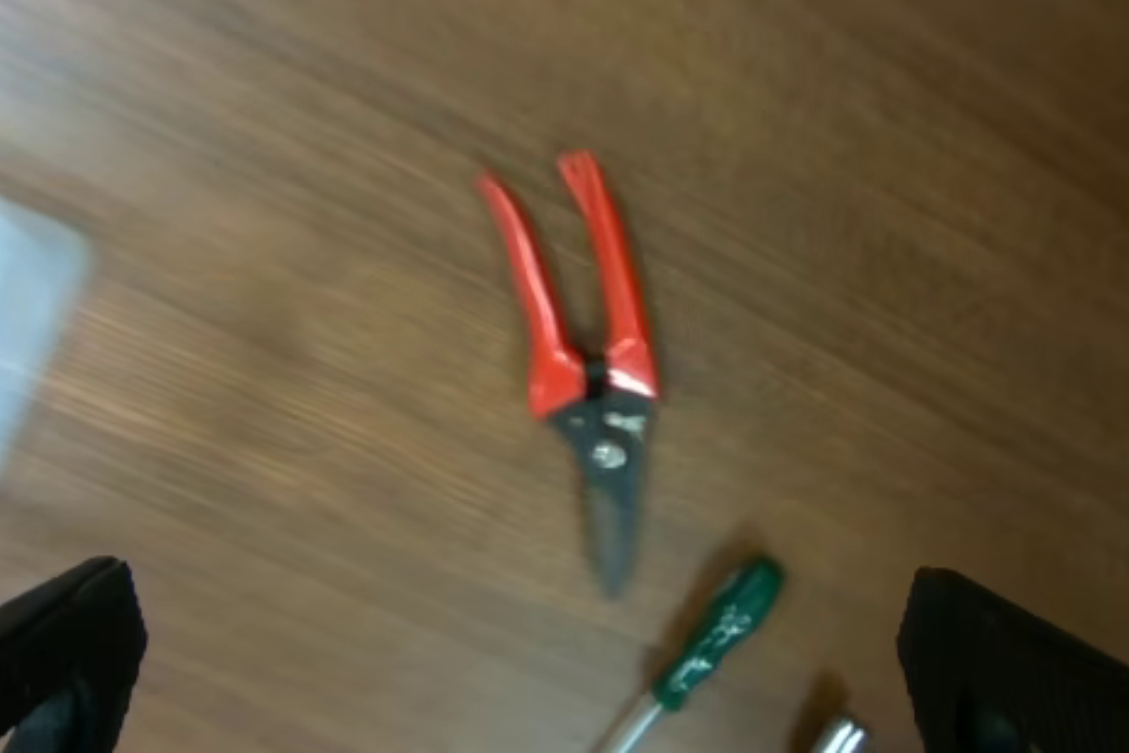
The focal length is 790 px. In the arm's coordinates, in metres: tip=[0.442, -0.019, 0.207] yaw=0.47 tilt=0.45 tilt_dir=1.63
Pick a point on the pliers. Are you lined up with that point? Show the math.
Pliers: at (588, 391)
Where the gripper would land: (417, 390)
Offset right in the picture ≈ 0.066 m
Offset up in the picture ≈ 0.000 m
Picture right, in the arm's axes = (cos(yaw), sin(yaw)) = (cos(0.47), sin(0.47)) = (0.892, 0.453)
Picture up, in the arm's axes = (-sin(yaw), cos(yaw)) = (-0.453, 0.892)
Move = offset right × picture right + offset up × picture up = 0.066 × (0.892, 0.453) + 0.000 × (-0.453, 0.892) = (0.059, 0.030) m
Goal = tip + move = (0.442, -0.019) + (0.059, 0.030) = (0.501, 0.011) m
Distance to move = √(0.059² + 0.030²) = 0.066 m
Lined up (within 0.02 m)? 0.066 ≥ 0.02, so no
